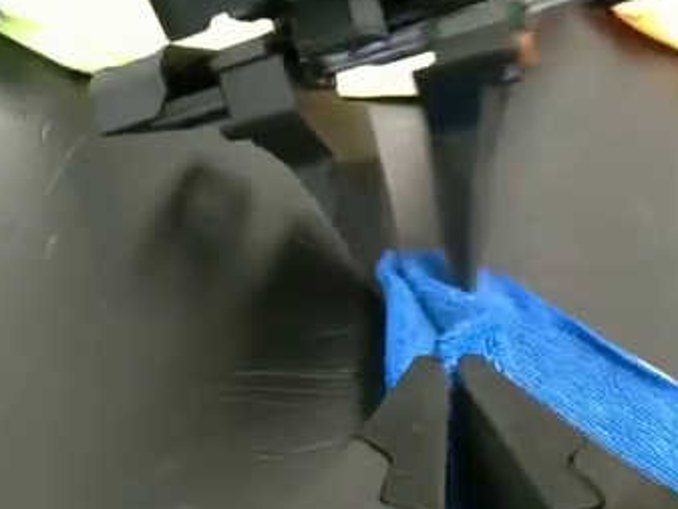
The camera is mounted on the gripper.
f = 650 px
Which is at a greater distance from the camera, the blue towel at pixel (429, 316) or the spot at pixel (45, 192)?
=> That would be the spot at pixel (45, 192).
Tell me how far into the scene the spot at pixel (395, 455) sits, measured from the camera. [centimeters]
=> It's 6.9 centimeters away.
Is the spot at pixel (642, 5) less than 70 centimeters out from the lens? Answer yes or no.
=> Yes
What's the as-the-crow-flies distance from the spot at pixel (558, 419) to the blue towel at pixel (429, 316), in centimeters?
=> Just about 12.4 centimeters.
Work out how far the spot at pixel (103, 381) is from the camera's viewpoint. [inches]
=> Somewhere near 7.6 inches.
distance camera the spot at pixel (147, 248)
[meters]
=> Approximately 0.228 meters.
